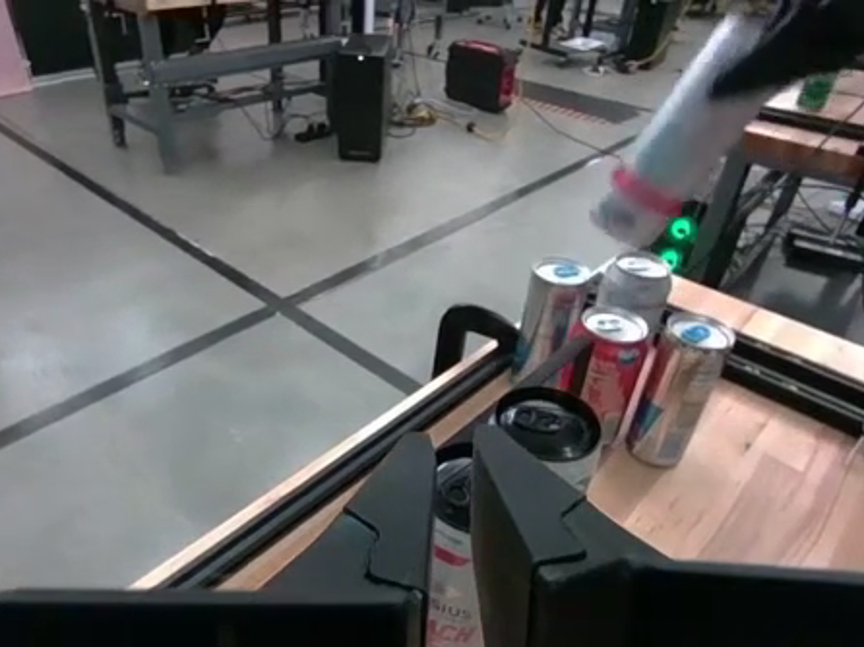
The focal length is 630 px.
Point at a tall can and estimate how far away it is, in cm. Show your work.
Pixel: (636, 283)
Opposite edges: (604, 278), (666, 299)
Size in the image = sqrt((666 - 604)^2 + (299 - 278)^2) = 65 px
Real size ≈ 5.8 cm
Depth = focal length * real size / size in the image = 630 * 5.8 / 65 = 56.2 cm
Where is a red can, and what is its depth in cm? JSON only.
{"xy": [615, 328], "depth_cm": 53.0}
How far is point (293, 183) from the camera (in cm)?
331.7
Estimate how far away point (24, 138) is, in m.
3.662
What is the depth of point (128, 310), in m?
2.270
